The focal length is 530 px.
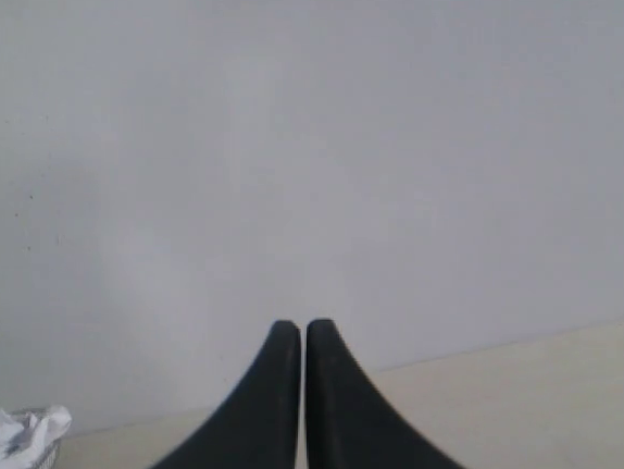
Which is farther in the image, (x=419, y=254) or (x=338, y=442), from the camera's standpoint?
(x=419, y=254)

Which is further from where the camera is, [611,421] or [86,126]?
[86,126]

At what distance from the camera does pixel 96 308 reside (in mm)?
697

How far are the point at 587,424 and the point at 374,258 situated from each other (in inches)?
10.75

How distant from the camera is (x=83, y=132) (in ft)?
2.063

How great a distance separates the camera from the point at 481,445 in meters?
0.509

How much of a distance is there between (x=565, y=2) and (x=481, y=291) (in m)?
0.330

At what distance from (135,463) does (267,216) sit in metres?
0.334

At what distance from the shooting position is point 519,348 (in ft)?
2.174

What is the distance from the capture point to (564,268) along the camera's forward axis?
641mm

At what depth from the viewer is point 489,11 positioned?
561 millimetres

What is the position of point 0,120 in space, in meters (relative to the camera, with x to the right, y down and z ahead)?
(-0.367, -0.135, 0.631)

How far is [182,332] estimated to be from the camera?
70.1 cm

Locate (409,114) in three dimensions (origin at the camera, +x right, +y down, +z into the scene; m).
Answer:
(0.109, -0.134, 0.598)

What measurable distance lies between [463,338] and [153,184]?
0.426m

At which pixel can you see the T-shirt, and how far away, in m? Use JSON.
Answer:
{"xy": [0, 444], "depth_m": 0.580}

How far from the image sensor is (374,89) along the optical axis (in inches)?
23.31
